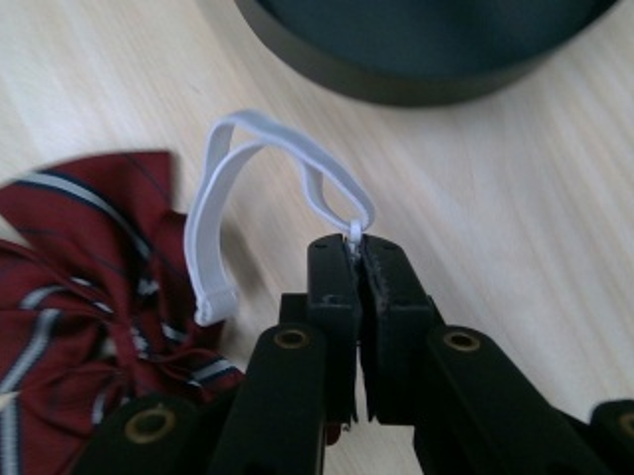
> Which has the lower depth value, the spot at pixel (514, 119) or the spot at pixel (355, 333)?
spot at pixel (355, 333)
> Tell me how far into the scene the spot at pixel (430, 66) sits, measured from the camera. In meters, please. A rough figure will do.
0.16
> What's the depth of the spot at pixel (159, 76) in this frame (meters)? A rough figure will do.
0.16
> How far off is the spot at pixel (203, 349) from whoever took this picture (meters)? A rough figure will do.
0.15
